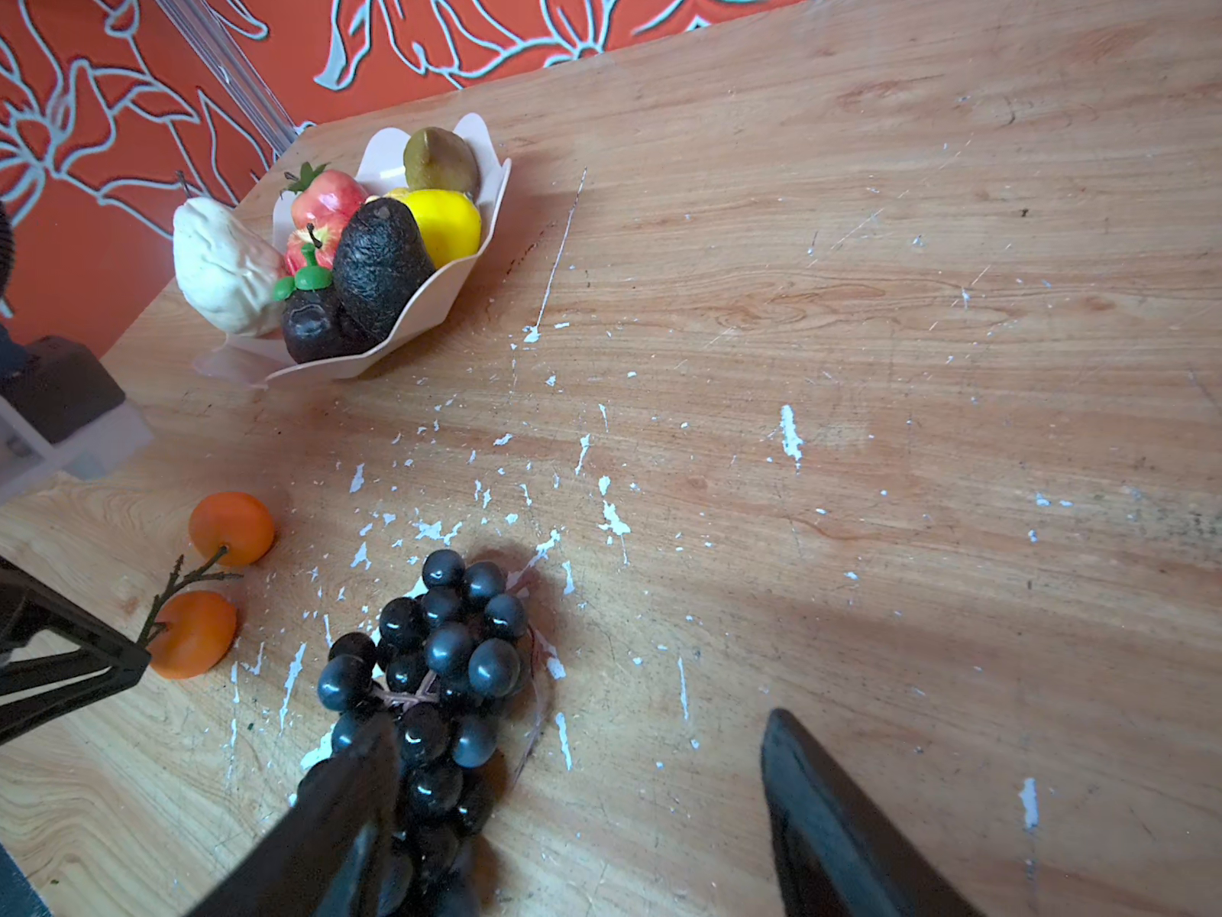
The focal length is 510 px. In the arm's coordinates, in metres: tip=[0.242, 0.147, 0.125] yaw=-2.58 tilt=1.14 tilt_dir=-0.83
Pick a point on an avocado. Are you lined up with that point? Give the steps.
Avocado: at (382, 262)
Going straight down, the gripper lands at: (701, 797)
Error right in the picture ≈ -0.129 m
Error up in the picture ≈ 0.228 m
Picture right, in the arm's axes = (cos(yaw), sin(yaw)) = (cos(-2.58), sin(-2.58)) = (-0.846, -0.533)
Picture up, in the arm's axes = (-sin(yaw), cos(yaw)) = (0.533, -0.846)
Move = error right × picture right + error up × picture up = -0.129 × (-0.846, -0.533) + 0.228 × (0.533, -0.846) = (0.231, -0.124) m
Target = tip + move = (0.242, 0.147) + (0.231, -0.124) = (0.473, 0.023) m
Distance to move = √(0.231² + (-0.124)²) = 0.262 m
Lined up (within 0.02 m)? 0.262 ≥ 0.02, so no
